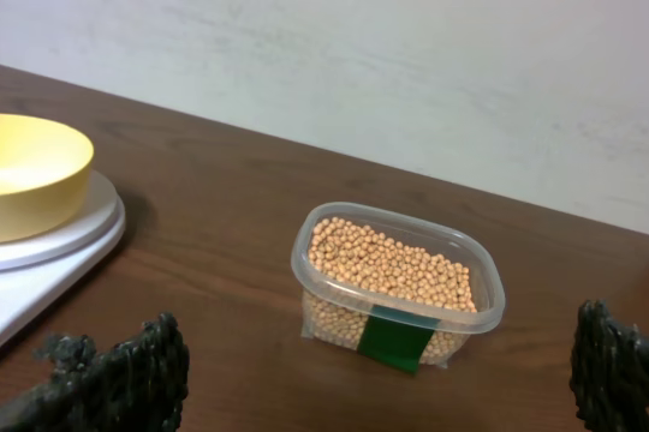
lateral correction for the scale at (65, 238) (centimeters; count right as positive)	-21.7
the bowl at (27, 169) left or right of hand	left
the scale at (65, 238) offset from fingertips along pointing direction (centimeters)	16.8
